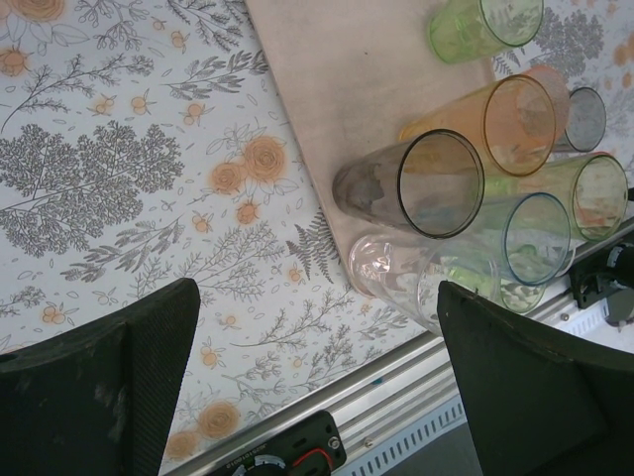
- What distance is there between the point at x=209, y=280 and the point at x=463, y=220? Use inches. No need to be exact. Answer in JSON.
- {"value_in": 9}
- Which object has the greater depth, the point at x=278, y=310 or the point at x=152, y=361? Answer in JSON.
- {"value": "point at x=278, y=310"}
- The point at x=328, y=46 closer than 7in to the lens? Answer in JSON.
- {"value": false}
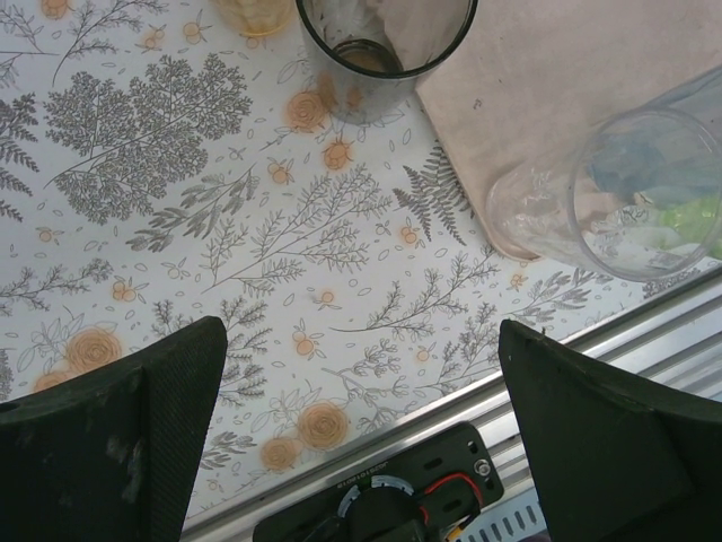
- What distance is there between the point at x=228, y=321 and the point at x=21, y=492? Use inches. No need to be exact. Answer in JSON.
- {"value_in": 11}
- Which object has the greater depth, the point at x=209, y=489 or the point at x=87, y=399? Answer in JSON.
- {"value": "point at x=209, y=489"}
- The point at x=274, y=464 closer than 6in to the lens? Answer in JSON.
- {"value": false}
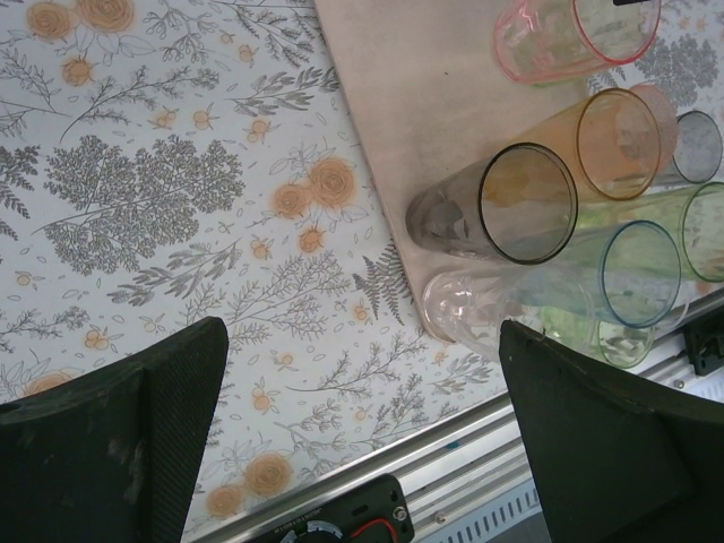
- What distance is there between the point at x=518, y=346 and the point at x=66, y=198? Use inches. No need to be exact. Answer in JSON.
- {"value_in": 14}
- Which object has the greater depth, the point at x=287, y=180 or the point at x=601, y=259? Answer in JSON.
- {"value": "point at x=287, y=180"}
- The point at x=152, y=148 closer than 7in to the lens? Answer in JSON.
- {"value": false}
